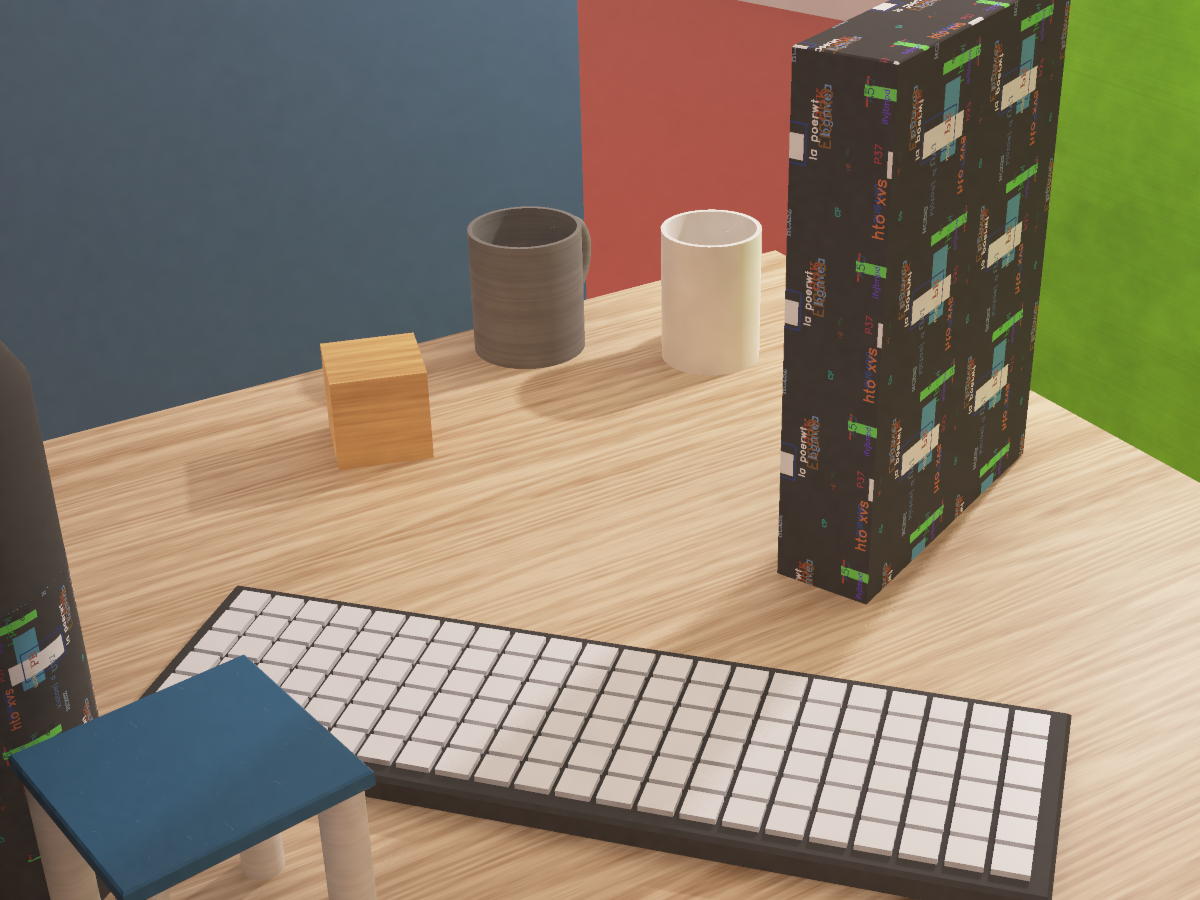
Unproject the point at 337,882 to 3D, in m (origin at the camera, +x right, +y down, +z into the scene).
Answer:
(-0.101, 0.166, 0.674)

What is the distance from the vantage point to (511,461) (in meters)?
1.073

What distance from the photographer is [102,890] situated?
2.442 feet

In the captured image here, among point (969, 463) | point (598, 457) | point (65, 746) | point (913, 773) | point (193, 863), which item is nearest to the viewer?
point (193, 863)

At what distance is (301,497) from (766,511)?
27.5cm

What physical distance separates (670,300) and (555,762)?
443 mm

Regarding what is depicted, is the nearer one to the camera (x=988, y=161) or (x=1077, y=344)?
(x=988, y=161)

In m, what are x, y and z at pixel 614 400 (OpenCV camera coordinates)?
(0.009, -0.032, 1.141)

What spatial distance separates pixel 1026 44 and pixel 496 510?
39.0 centimetres

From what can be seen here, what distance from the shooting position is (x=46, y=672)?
2.245 ft

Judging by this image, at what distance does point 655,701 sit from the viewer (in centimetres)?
83.3

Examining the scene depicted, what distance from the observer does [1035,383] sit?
1.551 m

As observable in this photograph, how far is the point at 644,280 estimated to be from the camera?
3.362 m

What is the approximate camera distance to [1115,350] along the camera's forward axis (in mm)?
1453

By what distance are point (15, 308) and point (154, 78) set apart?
0.705ft

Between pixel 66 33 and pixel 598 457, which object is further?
pixel 66 33

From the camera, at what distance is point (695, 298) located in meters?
1.144
